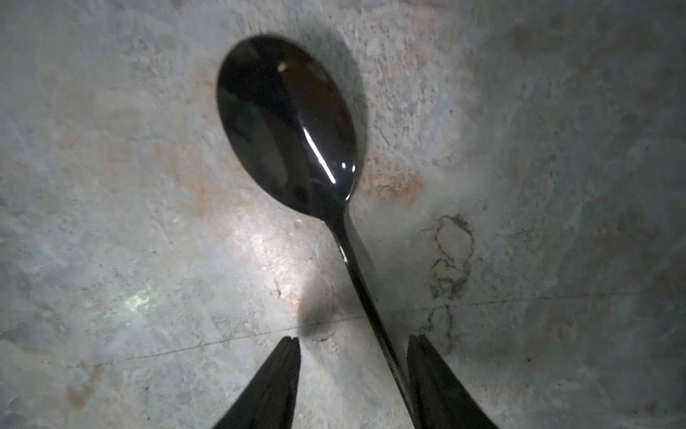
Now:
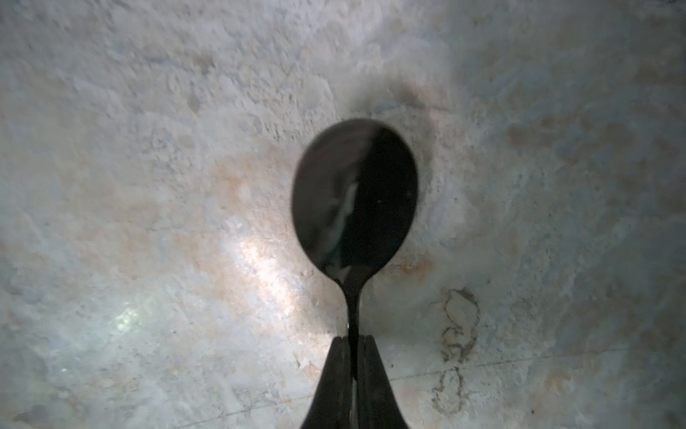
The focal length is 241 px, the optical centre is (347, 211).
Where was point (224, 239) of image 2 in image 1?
[205, 152]
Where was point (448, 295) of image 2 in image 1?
[440, 222]
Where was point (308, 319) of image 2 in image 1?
[290, 242]
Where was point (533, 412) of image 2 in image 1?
[529, 360]
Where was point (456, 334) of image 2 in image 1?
[447, 266]
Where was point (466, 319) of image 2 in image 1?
[459, 251]
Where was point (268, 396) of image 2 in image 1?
[247, 326]
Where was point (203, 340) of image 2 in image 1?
[184, 263]
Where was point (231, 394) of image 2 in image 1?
[210, 322]
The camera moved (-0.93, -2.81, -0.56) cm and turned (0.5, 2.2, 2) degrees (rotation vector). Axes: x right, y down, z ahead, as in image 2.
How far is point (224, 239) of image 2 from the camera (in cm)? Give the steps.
Same point in image 1: (205, 152)
Lens distortion: small
Without the rotation = (205, 152) rotated by (-0.5, -2.2, -2) degrees = (191, 158)
Parallax in y = 158 - 239 = -81 px
Pixels from centre = 158 - 211 = -53 px
Depth = (focal length * move down - pixels from centre * move ahead) / parallax = (241 * (-2.81) - (-53) * (-0.56)) / (-81) = (-677.21 - 29.68) / (-81) = -706.89 / (-81) = 8.7 cm
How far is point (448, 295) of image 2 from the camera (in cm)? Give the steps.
Same point in image 1: (440, 222)
Lens distortion: small
Without the rotation = (440, 222) rotated by (-0.5, -2.2, -2) degrees = (430, 221)
Parallax in y = 221 - 295 = -74 px
Pixels from centre = 221 - 211 = 10 px
Depth = (focal length * move down - pixels from centre * move ahead) / parallax = (241 * (-2.81) - 10 * (-0.56)) / (-74) = (-677.21 - (-5.6)) / (-74) = -671.61 / (-74) = 9.1 cm
